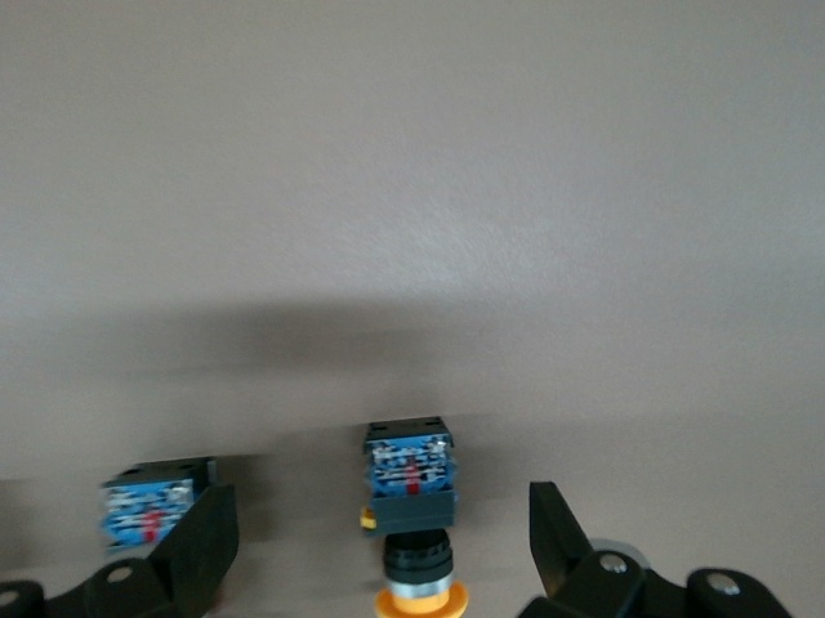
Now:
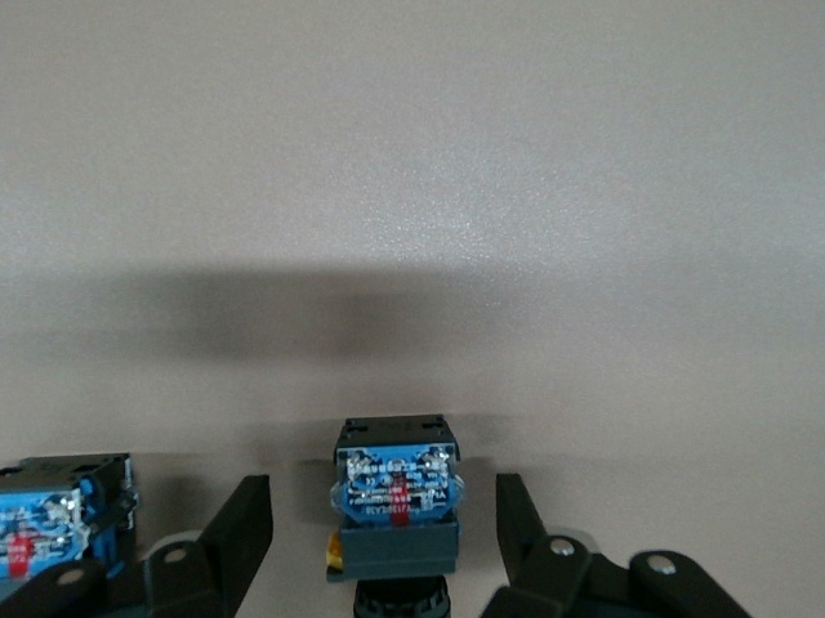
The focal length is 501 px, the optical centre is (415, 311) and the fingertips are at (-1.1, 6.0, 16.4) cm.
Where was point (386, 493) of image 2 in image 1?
[402, 471]
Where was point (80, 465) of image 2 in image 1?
[182, 465]
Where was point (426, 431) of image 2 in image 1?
[428, 427]
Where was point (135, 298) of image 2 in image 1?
[210, 337]
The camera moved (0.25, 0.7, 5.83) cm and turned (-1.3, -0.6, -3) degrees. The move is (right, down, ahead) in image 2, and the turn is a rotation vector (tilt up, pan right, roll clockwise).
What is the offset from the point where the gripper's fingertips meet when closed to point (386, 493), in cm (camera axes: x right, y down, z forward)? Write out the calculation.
Same point in image 1: (402, 471)
Lens distortion: small
Corrected for the turn = (402, 471) rotated by (1.3, 0.6, 3) degrees = (399, 458)
Parallax in y = 458 − 493 = -35 px
Pixels from centre = 458 − 311 = 147 px
Depth = (focal length × move down − pixels from centre × move ahead) / parallax = (501 × 0.7 − 147 × 5.83) / (-35) = (350.7 − 857.01) / (-35) = -506.31 / (-35) = 14.5 cm
Right of the camera = (x − centre x) × depth / focal length = (386 − 415) × 14.5 / 501 = -0.8 cm
Down from the camera = (y − centre y) × depth / focal length = (493 − 311) × 14.5 / 501 = 5.3 cm
From the fingertips = (right, down, depth) − fingertips = (-0.8, 5.3, 14.5) − (-1.1, 6.0, 16.4) = (0.3, -0.7, -1.9) cm
Between the fingers? yes
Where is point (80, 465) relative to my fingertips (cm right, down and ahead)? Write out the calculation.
Same point in image 1: (182, 465)
Lens distortion: small
Corrected for the turn = (182, 465) rotated by (1.3, 0.6, 3) degrees = (182, 440)
Parallax in x = 182 − 80 = 102 px
Pixels from centre = 182 − 415 = -233 px
Depth = (focal length × move right − pixels from centre × move ahead) / parallax = (501 × 0.25 − (-233) × 5.83) / 102 = (125.25 − (-1358.39)) / 102 = 1483.64 / 102 = 14.5 cm
Right of the camera = (x − centre x) × depth / focal length = (80 − 415) × 14.5 / 501 = -9.7 cm
Down from the camera = (y − centre y) × depth / focal length = (465 − 311) × 14.5 / 501 = 4.5 cm
From the fingertips = (right, down, depth) − fingertips = (-9.7, 4.5, 14.5) − (-1.1, 6.0, 16.4) = (-8.6, -1.5, -1.9) cm
Between the fingers? no
